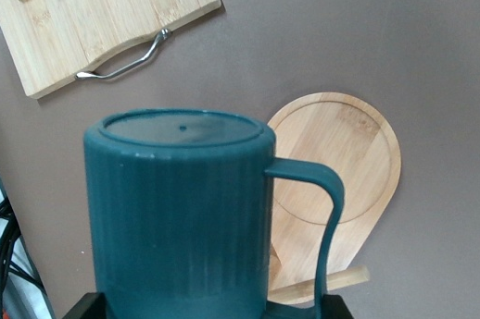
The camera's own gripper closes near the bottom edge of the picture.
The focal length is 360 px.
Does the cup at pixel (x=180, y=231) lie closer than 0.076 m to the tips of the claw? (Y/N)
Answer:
Y
